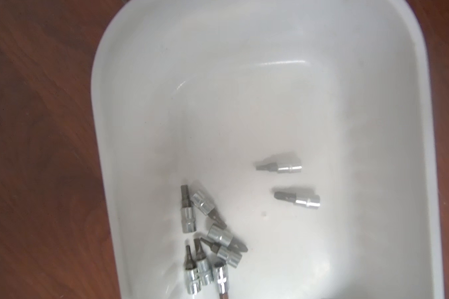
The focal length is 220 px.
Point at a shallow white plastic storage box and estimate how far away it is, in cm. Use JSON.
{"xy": [242, 71], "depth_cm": 17.2}
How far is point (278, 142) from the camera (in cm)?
17.5
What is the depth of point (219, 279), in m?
0.177
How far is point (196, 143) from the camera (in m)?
0.175
